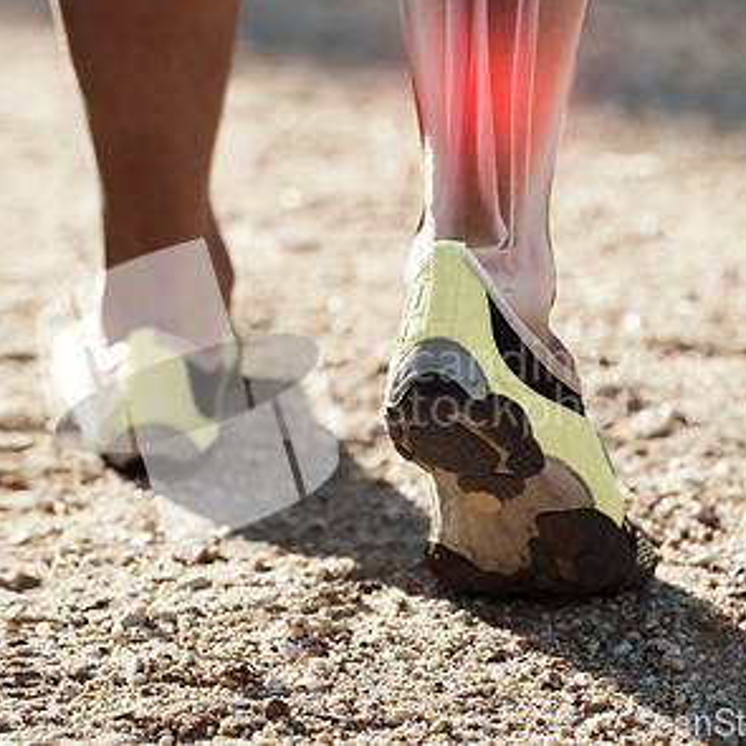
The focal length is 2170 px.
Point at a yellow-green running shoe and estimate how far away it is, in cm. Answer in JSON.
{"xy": [504, 446], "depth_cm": 102.0}
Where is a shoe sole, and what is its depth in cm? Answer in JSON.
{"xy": [507, 499], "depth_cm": 105.7}
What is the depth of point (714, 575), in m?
1.160
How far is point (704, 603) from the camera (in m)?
1.123
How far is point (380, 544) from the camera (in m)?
1.215
